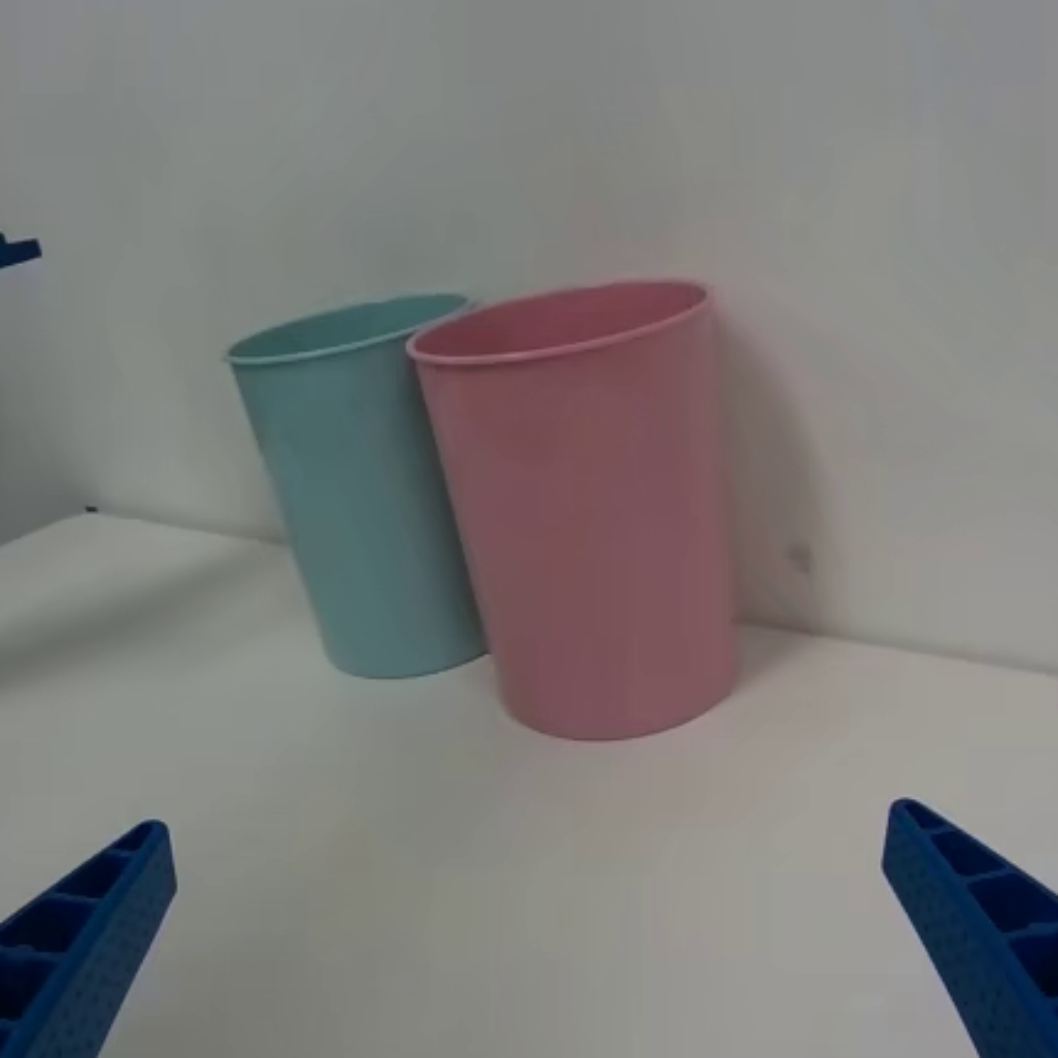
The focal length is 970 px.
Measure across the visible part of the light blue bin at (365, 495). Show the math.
Physical size ~ 26.3 cm
Edge pixels: (347, 307), (363, 678)
Size in pixels = sqrt((363 - 347)**2 + (678 - 307)**2) = 371 px
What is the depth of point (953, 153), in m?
0.449
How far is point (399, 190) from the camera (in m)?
0.655
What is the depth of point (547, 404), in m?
0.455
